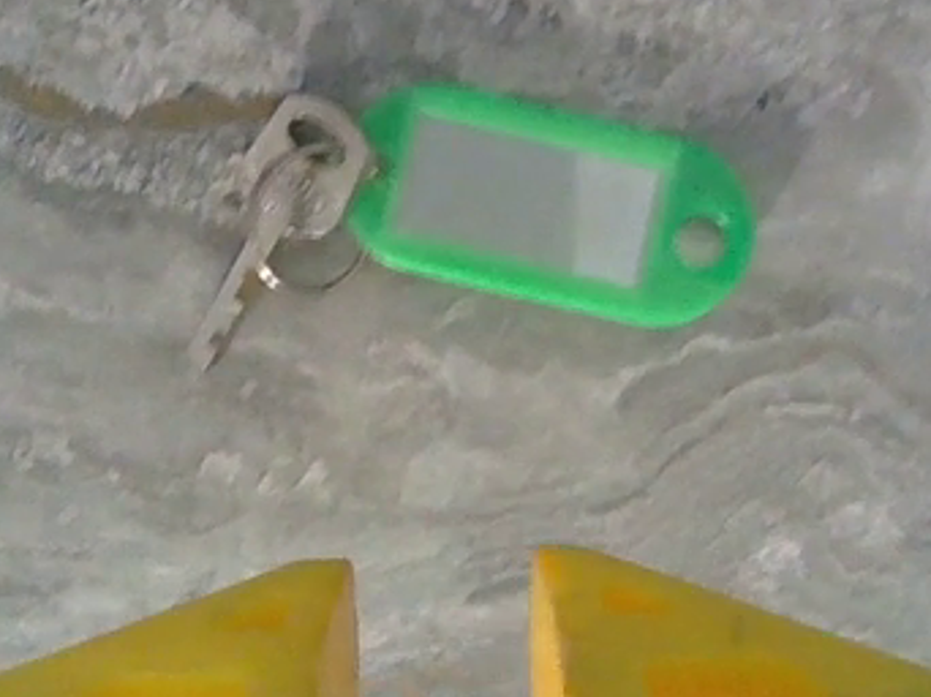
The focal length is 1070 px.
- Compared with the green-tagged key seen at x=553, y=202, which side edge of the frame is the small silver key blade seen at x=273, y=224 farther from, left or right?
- right
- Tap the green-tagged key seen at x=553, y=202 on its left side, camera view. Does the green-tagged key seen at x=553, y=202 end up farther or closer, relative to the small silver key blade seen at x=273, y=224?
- farther
